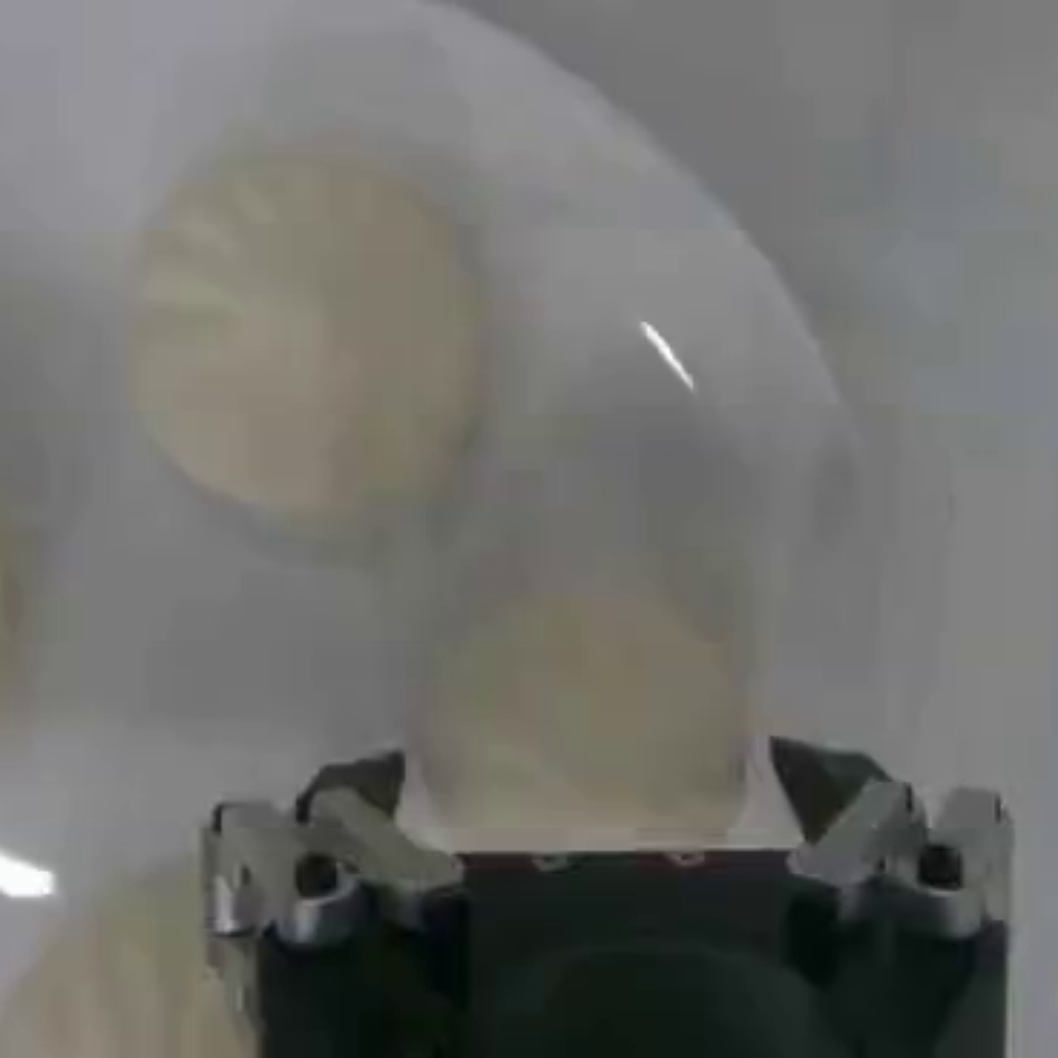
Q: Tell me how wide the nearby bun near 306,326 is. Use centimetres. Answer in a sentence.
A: Side to side, the width of the nearby bun near 306,326 is about 7.7 centimetres.
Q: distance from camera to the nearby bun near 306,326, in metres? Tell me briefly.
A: The nearby bun near 306,326 sits 0.220 metres from the camera.
